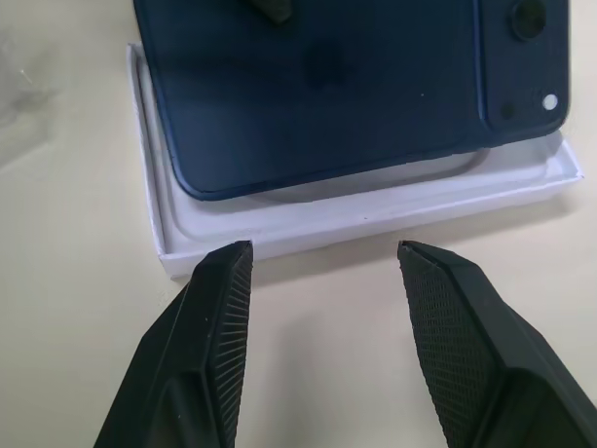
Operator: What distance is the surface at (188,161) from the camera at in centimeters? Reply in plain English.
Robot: The surface at (188,161) is at a depth of 13.9 centimetres.
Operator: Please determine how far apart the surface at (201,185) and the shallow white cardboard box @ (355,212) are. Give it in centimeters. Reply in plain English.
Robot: Going straight from the surface at (201,185) to the shallow white cardboard box @ (355,212) covers 6.1 centimetres.
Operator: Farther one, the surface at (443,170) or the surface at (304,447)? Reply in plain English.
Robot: Of the surface at (443,170) and the surface at (304,447), the one farther from the camera is the surface at (443,170).
